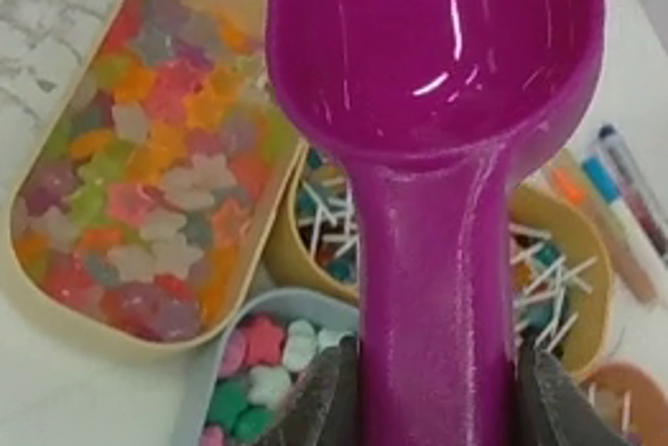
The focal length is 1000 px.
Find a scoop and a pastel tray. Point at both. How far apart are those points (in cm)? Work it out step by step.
Scoop: pixel (434, 11), depth ≈ 17.6 cm
Pastel tray: pixel (156, 179), depth ≈ 44.3 cm
Difference across the image ≈ 13.0 cm
Depth difference = 44.3 - 17.6 = 26.7 cm
Total distance = sqrt(difference across the image^2 + depth difference^2) = sqrt(13.0^2 + 26.7^2) = 29.7 cm
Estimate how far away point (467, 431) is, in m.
0.134
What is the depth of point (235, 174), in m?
0.465
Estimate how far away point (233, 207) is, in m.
0.458
